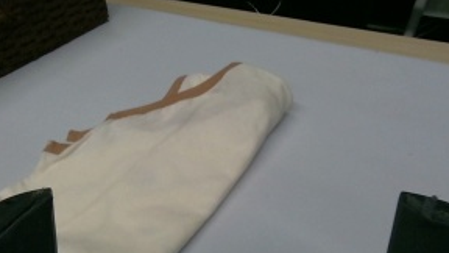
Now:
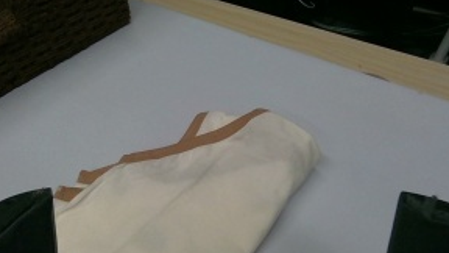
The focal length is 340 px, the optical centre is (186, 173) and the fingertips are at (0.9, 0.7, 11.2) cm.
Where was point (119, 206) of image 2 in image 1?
[108, 154]
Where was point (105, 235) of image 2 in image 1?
[96, 177]
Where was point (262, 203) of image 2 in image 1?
[243, 136]
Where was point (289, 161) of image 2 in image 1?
[263, 99]
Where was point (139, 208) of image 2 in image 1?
[127, 153]
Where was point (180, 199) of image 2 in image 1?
[165, 142]
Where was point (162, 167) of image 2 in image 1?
[148, 120]
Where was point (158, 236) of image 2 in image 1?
[147, 173]
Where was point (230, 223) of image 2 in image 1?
[214, 155]
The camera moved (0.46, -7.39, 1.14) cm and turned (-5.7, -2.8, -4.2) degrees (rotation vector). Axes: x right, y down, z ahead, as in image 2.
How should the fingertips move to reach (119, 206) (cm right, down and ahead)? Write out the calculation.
Match in image 1: (108, 154)
Lens distortion: small
Without the rotation = (108, 154) rotated by (5.7, 2.8, 4.2) degrees = (127, 115)
Disparity in y = 115 - 206 = -91 px
Pixels from centre = 115 - 173 = -58 px
Depth = (focal length * move down - pixels from centre * move ahead) / disparity = (340 * (-7.39) - (-58) * 1.14) / (-91) = (-2512.6 - (-66.12)) / (-91) = -2446.48 / (-91) = 26.9 cm
Right of the camera = (x - centre x) * depth / focal length = (119 - 186) * 26.9 / 340 = -5.3 cm
Down from the camera = (y - centre y) * depth / focal length = (206 - 173) * 26.9 / 340 = 2.6 cm
From the fingertips = (right, down, depth) - fingertips = (-5.3, 2.6, 26.9) - (0.9, 0.7, 11.2) = (-6.2, 1.9, 15.7) cm
If I closed now, would that point be between the fingertips? no
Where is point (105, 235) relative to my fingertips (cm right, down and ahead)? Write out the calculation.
Match in image 1: (96, 177)
Lens distortion: small
Without the rotation = (96, 177) rotated by (5.7, 2.8, 4.2) degrees = (114, 137)
Disparity in y = 137 - 235 = -98 px
Pixels from centre = 137 - 173 = -36 px
Depth = (focal length * move down - pixels from centre * move ahead) / disparity = (340 * (-7.39) - (-36) * 1.14) / (-98) = (-2512.6 - (-41.04)) / (-98) = -2471.56 / (-98) = 25.2 cm
Right of the camera = (x - centre x) * depth / focal length = (105 - 186) * 25.2 / 340 = -6.0 cm
Down from the camera = (y - centre y) * depth / focal length = (235 - 173) * 25.2 / 340 = 4.6 cm
From the fingertips = (right, down, depth) - fingertips = (-6.0, 4.6, 25.2) - (0.9, 0.7, 11.2) = (-6.9, 3.9, 14.0) cm
If I closed now, would that point be between the fingertips? no
